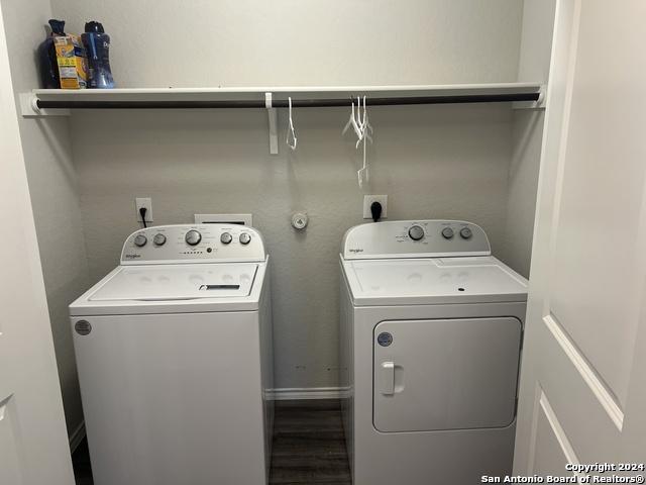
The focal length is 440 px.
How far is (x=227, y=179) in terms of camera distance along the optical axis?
6.75 ft

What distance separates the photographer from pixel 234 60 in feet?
6.32

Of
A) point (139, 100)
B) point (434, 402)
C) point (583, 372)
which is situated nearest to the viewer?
point (583, 372)

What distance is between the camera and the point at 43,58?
5.79 feet

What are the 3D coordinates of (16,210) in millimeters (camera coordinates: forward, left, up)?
(896, 627, 65)

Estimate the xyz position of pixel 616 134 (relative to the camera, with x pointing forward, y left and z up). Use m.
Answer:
(0.71, -0.47, 0.17)

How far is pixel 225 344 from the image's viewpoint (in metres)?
1.47

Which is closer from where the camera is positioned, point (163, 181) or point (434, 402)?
point (434, 402)

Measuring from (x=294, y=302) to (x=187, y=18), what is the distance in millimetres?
1383

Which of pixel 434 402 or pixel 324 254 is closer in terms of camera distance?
pixel 434 402

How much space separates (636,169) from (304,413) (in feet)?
6.44

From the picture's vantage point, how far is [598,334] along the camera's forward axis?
76cm

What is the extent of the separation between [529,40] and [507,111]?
30 centimetres

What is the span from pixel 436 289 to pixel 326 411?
42.7 inches

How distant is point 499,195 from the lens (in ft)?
6.89

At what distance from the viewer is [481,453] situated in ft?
5.29

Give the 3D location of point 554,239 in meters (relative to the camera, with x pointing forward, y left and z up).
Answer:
(0.95, -0.50, 0.01)

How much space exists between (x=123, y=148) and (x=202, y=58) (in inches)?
21.5

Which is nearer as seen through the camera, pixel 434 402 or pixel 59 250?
pixel 434 402

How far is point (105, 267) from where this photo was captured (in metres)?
2.14

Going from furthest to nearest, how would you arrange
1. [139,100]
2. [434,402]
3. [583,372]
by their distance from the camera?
[139,100] → [434,402] → [583,372]

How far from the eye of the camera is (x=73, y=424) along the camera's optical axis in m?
1.97

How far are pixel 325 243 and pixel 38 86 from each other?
1.38 m
